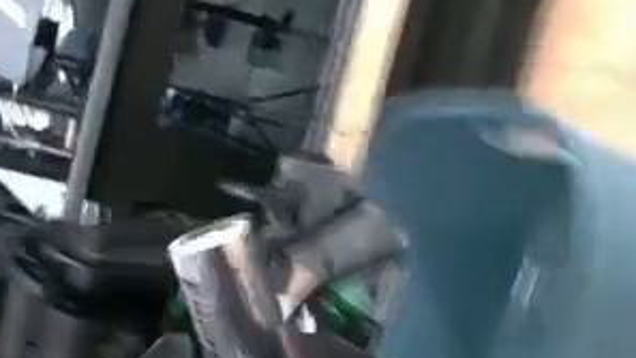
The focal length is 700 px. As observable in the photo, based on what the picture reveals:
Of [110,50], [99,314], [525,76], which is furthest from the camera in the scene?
[110,50]

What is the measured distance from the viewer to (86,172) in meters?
0.610

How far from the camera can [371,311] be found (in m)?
0.269

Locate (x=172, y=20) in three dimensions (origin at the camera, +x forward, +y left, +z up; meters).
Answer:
(0.630, 0.133, 0.143)

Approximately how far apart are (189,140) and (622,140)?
47.9 cm

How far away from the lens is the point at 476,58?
0.864ft

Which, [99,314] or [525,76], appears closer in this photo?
[99,314]

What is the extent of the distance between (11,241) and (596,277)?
7.25 inches

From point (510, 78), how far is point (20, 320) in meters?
0.182

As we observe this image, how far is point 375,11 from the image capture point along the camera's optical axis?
39.8 cm

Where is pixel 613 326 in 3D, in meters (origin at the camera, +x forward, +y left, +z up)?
(0.116, -0.045, -0.023)

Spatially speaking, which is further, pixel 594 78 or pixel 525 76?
pixel 525 76

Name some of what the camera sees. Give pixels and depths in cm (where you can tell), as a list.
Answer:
- blue tray [609,329]: 11.6 cm
- silvery battery [217,305]

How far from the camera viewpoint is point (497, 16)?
25.9cm

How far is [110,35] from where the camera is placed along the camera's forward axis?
61.2cm

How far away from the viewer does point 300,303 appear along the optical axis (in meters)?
0.273

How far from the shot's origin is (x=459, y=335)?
0.211 m

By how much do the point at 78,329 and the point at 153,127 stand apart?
0.444 metres
